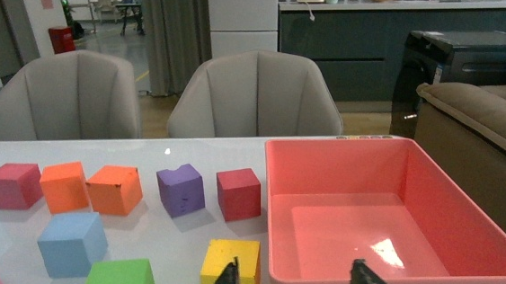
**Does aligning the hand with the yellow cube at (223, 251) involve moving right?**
nope

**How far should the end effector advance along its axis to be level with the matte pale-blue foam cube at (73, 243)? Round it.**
About 11 in.

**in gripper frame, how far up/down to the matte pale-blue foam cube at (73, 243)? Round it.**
The gripper should go 8 in down.

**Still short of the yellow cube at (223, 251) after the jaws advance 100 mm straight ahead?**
yep

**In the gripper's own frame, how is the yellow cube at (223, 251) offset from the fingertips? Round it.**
Move the gripper 2 in left, 8 in down and 10 in forward.

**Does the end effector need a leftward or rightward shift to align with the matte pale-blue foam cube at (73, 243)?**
I'm going with left.

